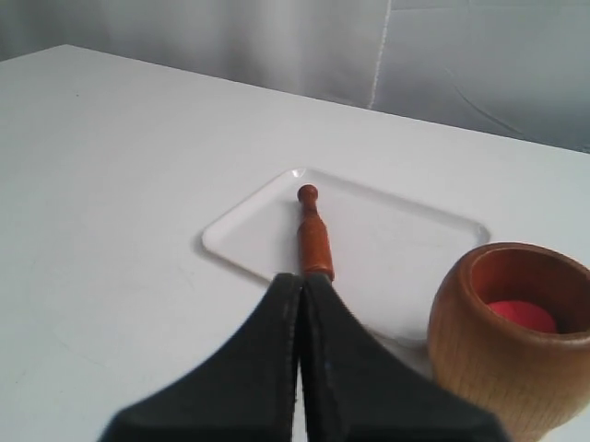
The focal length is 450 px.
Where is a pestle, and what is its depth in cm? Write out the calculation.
Pixel: (312, 235)
Edges: (298, 236), (327, 231)
Size in the image = √((327 - 298)² + (236 - 231)²) = 29 px
Actual size ≈ 2.9 cm
Depth = focal length · actual size / size in the image = 450 · 2.9 / 29 = 45.0 cm
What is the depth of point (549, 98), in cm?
71.0
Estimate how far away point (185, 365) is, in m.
0.36
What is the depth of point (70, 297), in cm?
42.2
